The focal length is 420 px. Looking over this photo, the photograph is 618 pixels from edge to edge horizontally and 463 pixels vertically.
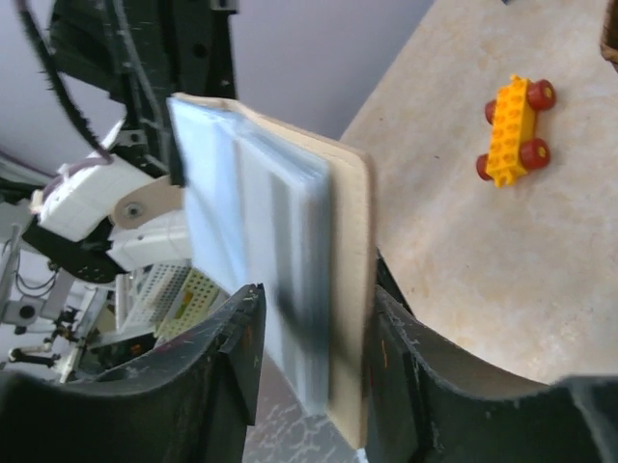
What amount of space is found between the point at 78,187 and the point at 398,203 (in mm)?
368

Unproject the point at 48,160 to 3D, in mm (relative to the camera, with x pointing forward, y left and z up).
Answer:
(737, 452, 123)

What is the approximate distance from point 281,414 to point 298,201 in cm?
51.3

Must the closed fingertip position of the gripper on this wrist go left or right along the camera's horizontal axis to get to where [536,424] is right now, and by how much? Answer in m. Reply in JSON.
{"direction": "right", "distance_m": 0.018}

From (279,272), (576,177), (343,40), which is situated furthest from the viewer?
(343,40)

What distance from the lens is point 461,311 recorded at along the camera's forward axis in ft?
1.279

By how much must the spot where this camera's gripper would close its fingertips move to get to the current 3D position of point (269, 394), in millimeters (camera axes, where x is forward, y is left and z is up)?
(460, 58, -216)

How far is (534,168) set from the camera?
0.370 metres

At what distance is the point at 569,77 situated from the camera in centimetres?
38.3

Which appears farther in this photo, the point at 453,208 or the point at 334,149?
the point at 453,208

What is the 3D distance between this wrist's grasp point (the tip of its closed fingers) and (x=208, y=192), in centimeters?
7.5

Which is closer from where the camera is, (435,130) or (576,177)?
(576,177)

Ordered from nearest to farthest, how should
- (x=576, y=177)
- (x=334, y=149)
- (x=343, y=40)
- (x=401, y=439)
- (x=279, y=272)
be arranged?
(x=401, y=439) < (x=334, y=149) < (x=279, y=272) < (x=576, y=177) < (x=343, y=40)

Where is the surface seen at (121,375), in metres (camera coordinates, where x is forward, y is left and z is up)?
(0.071, 0.032, -0.024)

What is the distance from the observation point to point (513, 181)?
1.222ft

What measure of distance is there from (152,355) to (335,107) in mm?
744

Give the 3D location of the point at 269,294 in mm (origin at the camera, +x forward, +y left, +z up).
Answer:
(154, 14, -23)

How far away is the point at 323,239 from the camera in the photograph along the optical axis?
4.75 inches

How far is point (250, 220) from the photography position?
0.156m

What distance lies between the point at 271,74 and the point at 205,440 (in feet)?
2.375

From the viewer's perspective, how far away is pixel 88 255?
0.523 meters

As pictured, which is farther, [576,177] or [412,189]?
[412,189]

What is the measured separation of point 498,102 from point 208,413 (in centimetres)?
41.9

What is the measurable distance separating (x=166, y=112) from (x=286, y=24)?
1.773ft

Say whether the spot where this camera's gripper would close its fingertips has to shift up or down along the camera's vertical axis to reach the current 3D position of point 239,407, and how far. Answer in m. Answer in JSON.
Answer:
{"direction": "down", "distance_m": 0.020}

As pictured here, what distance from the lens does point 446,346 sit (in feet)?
0.287

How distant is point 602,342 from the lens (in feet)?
0.915
